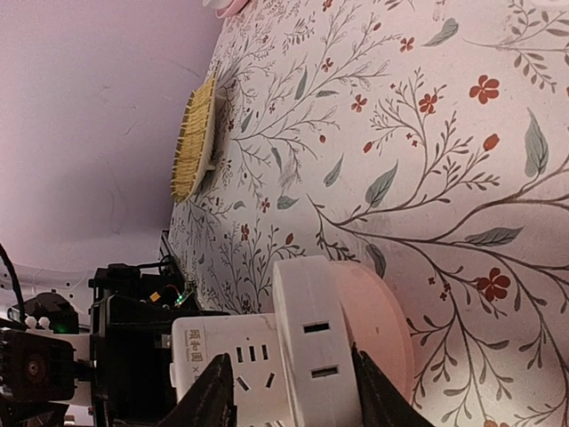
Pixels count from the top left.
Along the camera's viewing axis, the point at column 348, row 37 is 0.217 meters out.
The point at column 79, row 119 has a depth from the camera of 0.516 meters.
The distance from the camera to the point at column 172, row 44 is 0.572 meters.
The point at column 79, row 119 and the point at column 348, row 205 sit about 0.602 meters from each other.
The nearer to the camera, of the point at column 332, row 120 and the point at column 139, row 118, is the point at column 332, row 120.
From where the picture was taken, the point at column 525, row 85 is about 0.104 meters away.
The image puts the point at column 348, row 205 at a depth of 0.198 meters.
